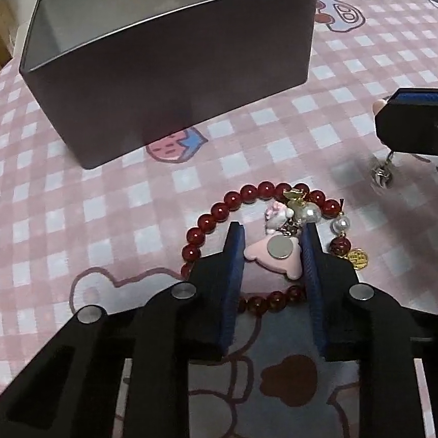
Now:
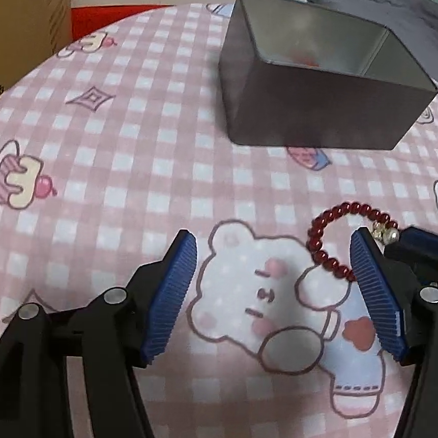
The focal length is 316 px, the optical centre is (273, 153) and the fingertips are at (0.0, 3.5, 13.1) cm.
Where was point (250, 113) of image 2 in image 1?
[77, 126]
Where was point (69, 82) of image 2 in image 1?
out of view
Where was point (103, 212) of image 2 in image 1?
out of view
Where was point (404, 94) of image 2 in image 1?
[264, 0]
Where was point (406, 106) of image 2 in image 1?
[284, 15]
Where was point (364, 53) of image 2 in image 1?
out of view
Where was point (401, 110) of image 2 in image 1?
[282, 24]
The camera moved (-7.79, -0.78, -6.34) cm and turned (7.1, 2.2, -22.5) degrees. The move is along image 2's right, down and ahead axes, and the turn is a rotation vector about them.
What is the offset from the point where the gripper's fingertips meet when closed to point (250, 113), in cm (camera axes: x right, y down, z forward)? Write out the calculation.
Match in image 1: (77, 126)
Lens distortion: too large to triangulate
Depth ≈ 18.3 cm
Right of the camera = (x - centre x) · depth / focal length = (250 - 273) · 18.3 / 316 = -1.3 cm
Down from the camera = (y - centre y) · depth / focal length = (113 - 153) · 18.3 / 316 = -2.3 cm
Offset = (right, down, depth) - fingertips = (-1.3, -2.3, 18.3) - (0.0, 3.5, 13.1) = (-1.3, -5.8, 5.2) cm
Between the fingers? no
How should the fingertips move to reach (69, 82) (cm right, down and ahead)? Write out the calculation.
Match in image 1: out of view, so can't triangulate
Depth ≈ 18.9 cm
Right of the camera ≈ -14.8 cm
Down from the camera ≈ -5.1 cm
Offset = (right, down, depth) - fingertips = (-14.8, -5.1, 18.9) - (0.0, 3.5, 13.1) = (-14.8, -8.6, 5.8) cm
Between the fingers? no
